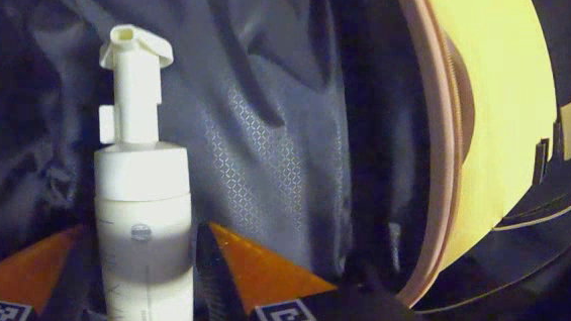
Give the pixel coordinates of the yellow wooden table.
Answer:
(491,19)

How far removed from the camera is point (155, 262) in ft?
0.39

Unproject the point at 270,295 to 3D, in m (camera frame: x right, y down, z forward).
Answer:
(0.000, 0.049, 0.098)

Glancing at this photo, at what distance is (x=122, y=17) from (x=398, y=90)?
6.23 inches

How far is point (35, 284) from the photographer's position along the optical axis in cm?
7.7

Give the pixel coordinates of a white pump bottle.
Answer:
(141,221)

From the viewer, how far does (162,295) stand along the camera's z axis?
0.405ft

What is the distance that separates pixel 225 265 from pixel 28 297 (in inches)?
2.71

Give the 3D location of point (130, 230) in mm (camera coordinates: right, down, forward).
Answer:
(-56, 33, 113)

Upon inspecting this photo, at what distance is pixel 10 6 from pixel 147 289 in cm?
16.0

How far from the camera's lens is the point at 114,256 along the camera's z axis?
115 millimetres

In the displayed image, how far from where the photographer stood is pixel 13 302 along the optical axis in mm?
64

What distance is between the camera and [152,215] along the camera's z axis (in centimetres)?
11.4

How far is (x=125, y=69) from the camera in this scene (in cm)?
10.9

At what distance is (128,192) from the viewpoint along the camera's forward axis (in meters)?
0.11

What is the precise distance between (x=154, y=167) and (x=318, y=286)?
78 millimetres
